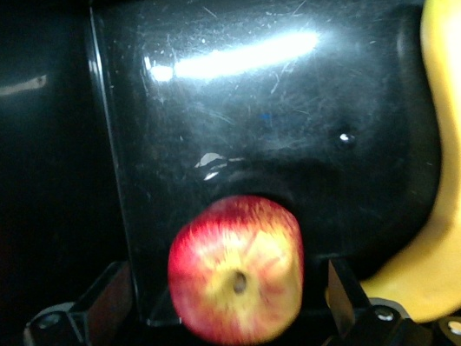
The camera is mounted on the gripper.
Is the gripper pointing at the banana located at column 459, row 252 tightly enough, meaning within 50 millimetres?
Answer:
no
